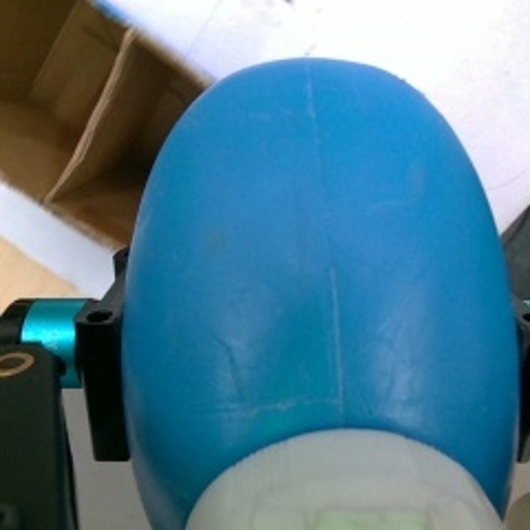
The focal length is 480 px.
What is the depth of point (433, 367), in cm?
6.4
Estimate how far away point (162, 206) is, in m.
0.08
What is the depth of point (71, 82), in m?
0.38
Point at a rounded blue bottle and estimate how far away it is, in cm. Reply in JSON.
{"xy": [316, 303], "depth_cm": 6.5}
